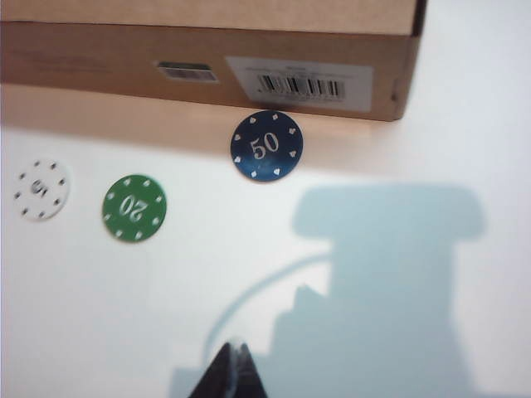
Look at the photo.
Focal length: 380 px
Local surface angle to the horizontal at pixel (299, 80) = 87°
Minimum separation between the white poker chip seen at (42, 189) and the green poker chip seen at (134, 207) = 0.025 metres
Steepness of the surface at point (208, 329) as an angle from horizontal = 0°
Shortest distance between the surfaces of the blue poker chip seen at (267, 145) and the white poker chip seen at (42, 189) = 0.101 metres
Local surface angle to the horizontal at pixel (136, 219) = 1°
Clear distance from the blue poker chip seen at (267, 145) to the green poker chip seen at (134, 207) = 0.042 metres
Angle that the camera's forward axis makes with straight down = 17°
